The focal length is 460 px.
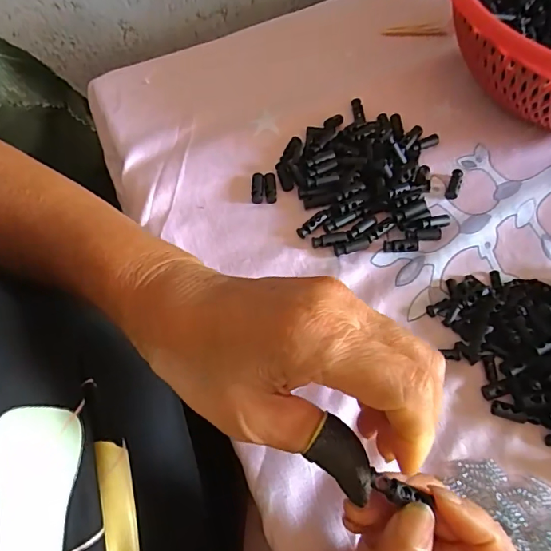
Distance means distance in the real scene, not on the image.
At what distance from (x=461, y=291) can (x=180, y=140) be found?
0.825 feet

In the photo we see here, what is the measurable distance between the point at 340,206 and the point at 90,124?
40.6 cm

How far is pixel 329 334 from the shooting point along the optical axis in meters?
0.167

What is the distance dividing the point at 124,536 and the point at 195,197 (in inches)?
9.13

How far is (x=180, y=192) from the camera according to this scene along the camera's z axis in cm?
36.2

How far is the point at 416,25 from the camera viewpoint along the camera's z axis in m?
0.455

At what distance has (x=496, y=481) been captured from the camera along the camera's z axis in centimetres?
26.1

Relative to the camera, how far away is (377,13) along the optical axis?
0.463 meters

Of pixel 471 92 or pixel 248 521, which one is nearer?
pixel 248 521

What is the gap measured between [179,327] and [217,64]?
332 millimetres

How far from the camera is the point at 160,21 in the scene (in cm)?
68.2

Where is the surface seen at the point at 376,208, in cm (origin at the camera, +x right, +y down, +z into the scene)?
(7.6, -5.1, 34.8)

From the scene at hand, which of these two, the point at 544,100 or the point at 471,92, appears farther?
the point at 471,92

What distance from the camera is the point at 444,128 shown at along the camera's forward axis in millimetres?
391

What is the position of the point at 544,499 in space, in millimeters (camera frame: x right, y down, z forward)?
(148, 124, 256)

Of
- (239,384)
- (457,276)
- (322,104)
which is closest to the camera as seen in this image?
(239,384)

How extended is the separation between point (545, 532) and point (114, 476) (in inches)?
8.90

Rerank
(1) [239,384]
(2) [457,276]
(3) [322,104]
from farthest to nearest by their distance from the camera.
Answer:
(3) [322,104], (2) [457,276], (1) [239,384]

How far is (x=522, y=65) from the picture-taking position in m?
0.319

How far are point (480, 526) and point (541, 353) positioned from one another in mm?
136

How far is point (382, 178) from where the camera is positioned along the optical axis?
34.9 centimetres

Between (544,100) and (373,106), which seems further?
(373,106)

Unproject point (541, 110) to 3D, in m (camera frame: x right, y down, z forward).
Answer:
(0.197, -0.123, 0.346)
